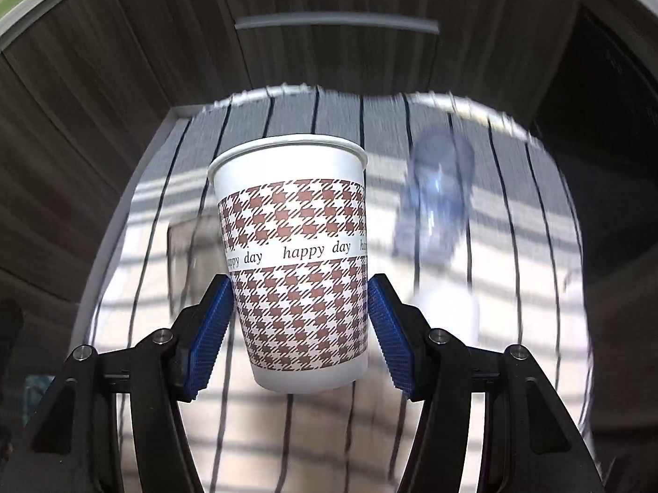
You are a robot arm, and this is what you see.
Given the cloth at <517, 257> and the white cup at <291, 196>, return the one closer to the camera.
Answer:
The white cup.
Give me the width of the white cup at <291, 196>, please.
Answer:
5.3 centimetres.
